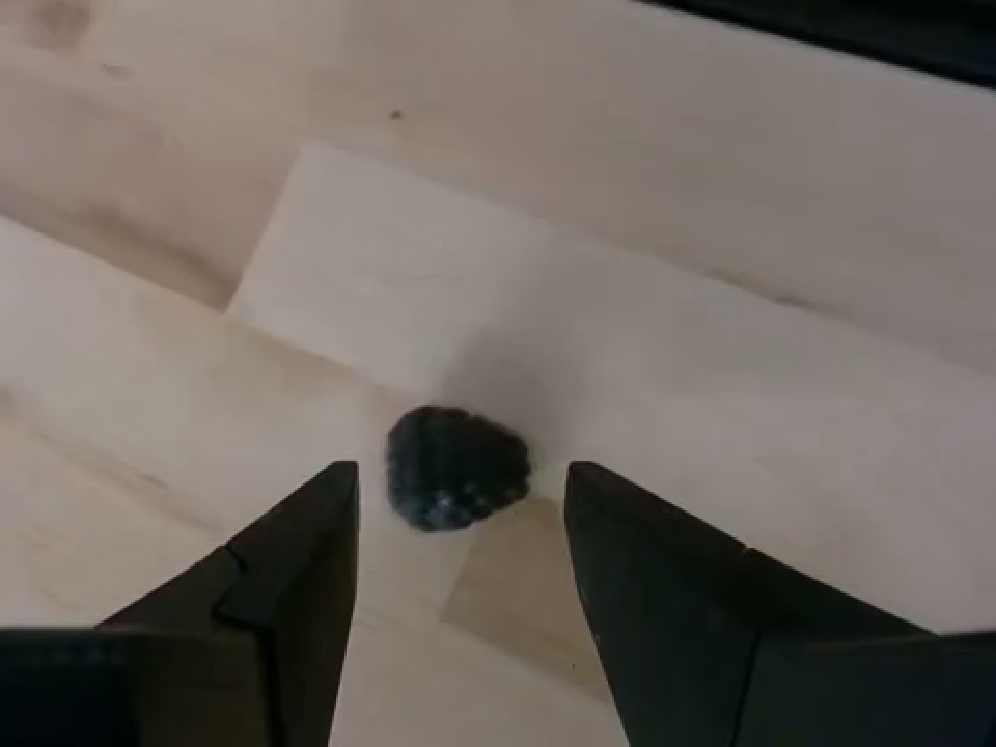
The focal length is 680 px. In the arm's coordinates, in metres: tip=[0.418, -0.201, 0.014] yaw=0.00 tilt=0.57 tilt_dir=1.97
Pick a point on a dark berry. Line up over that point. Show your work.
Dark berry: at (455, 467)
Where the gripper would land: (481, 496)
Error right in the picture ≈ -0.004 m
Error up in the picture ≈ 0.005 m
Picture right, in the arm's axes = (cos(yaw), sin(yaw)) = (cos(0.00), sin(0.00)) = (1.000, 0.000)
Picture up, in the arm's axes = (-sin(yaw), cos(yaw)) = (0.000, 1.000)
Move = error right · picture right + error up · picture up = -0.004 · (1.000, 0.000) + 0.005 · (0.000, 1.000) = (-0.004, 0.005) m
New position = tip + move = (0.418, -0.201) + (-0.004, 0.005) = (0.414, -0.196) m
Distance to move = √((-0.004)² + 0.005²) = 0.006 m
Lined up before moving (within 0.02 m)? 0.006 < 0.02, so yes
